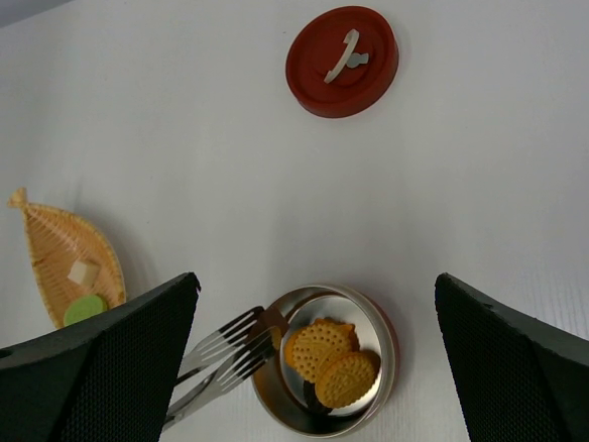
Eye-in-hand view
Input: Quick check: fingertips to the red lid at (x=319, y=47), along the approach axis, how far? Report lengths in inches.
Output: It's 12 inches.
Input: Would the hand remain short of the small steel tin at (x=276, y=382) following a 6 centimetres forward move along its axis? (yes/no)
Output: no
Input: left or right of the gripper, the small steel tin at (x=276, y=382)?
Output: It's left for the small steel tin at (x=276, y=382).
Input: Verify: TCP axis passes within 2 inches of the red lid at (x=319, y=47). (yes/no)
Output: no
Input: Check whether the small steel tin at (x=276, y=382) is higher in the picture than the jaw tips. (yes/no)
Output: No.
